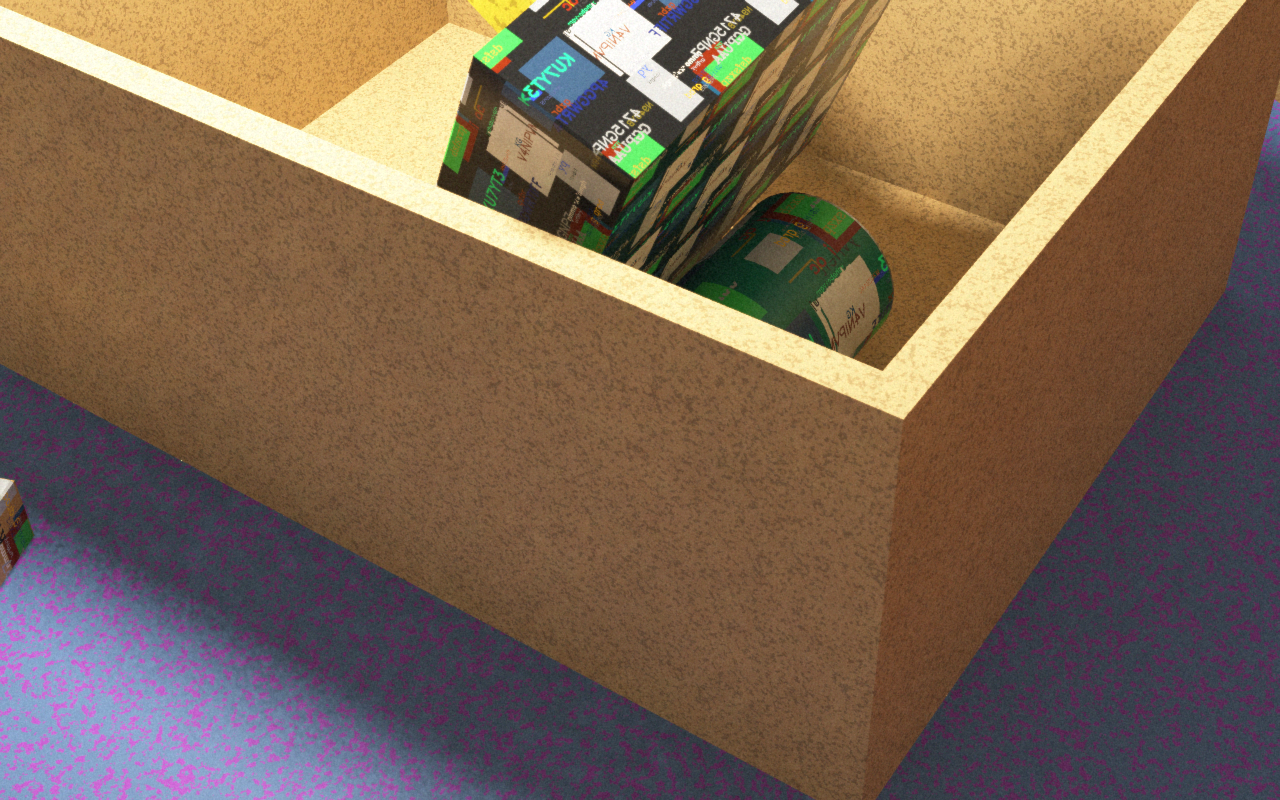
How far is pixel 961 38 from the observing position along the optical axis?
721 millimetres

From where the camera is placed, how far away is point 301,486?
0.63 metres

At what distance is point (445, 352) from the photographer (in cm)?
53.5

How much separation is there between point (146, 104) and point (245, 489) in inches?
6.48

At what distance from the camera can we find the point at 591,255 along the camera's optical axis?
48.8 centimetres

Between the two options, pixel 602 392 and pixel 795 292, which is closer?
pixel 602 392

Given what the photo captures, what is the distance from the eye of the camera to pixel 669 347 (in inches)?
18.69

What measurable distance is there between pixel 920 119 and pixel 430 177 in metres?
0.21

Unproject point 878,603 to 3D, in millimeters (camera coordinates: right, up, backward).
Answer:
(64, -54, -487)

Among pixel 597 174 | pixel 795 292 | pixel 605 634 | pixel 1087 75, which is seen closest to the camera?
pixel 597 174

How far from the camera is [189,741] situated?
1.914 feet

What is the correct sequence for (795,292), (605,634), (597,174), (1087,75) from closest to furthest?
(597,174), (605,634), (795,292), (1087,75)

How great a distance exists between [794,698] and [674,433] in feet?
0.32

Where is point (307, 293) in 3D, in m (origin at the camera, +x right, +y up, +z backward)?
(-0.102, 0.033, -0.559)

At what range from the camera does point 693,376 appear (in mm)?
476

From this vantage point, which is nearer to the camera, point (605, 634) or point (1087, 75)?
point (605, 634)

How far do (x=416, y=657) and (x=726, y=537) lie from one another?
146mm

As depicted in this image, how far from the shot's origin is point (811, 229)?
2.160ft

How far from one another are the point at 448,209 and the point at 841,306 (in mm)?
193

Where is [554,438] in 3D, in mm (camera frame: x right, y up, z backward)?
(-25, -11, -529)

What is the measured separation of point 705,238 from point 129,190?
0.667 feet

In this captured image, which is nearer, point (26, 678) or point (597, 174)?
point (597, 174)

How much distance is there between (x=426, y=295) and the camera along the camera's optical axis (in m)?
0.52
